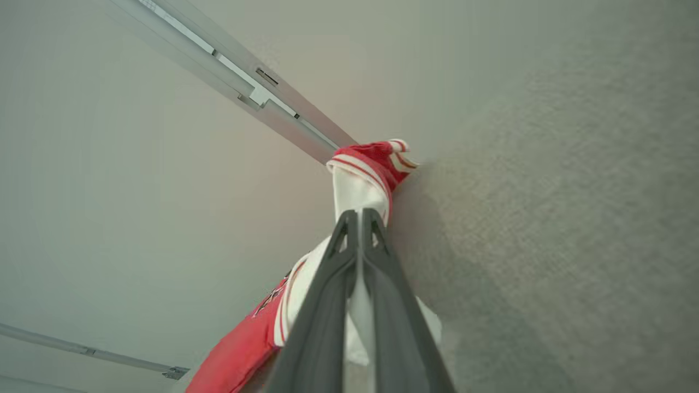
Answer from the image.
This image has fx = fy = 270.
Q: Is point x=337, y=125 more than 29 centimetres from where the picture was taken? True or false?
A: True
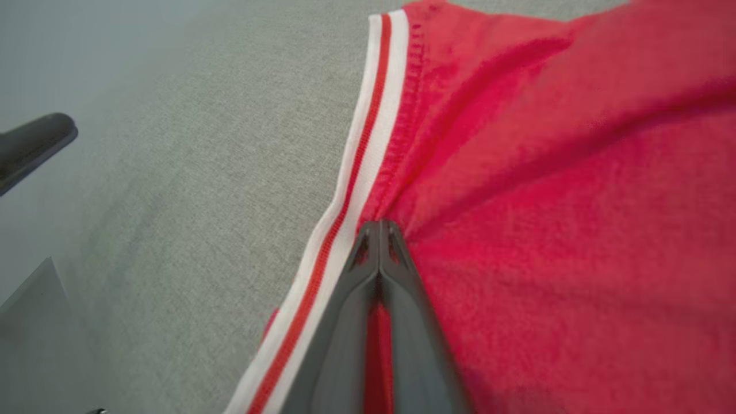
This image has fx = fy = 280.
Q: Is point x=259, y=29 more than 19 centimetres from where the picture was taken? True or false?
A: True
